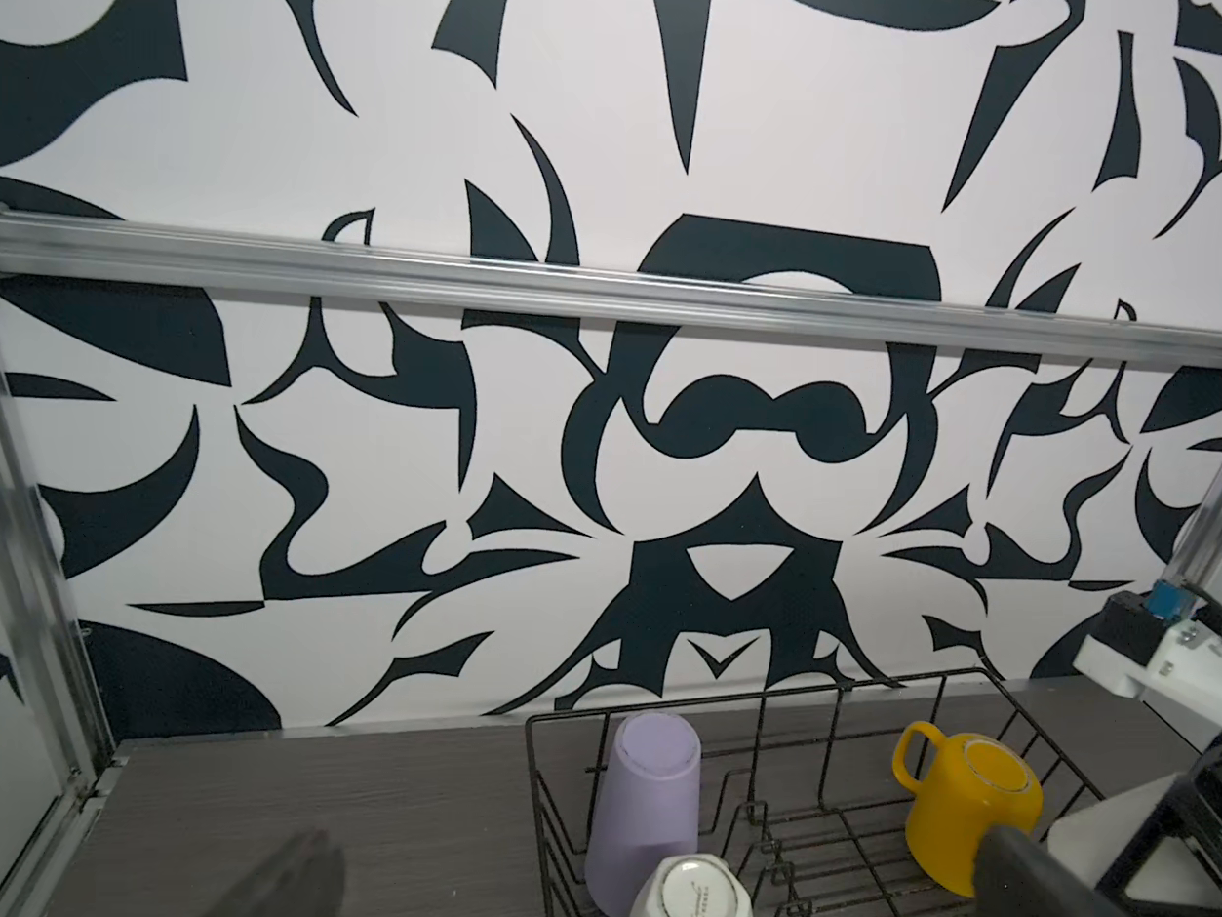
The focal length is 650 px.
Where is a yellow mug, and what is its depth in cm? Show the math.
Location: (980, 791)
Edges: (909, 845), (1001, 743)
Size in pixels = sqrt((1001 - 909)^2 + (845 - 743)^2) = 137 px
Real size: about 11.4 cm
Depth = focal length * real size / size in pixels = 650 * 11.4 / 137 = 54.1 cm
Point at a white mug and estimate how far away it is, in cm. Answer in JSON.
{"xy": [1090, 835], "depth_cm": 34.7}
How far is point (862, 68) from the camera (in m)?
0.490
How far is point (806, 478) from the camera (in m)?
0.661
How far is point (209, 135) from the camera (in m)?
0.419
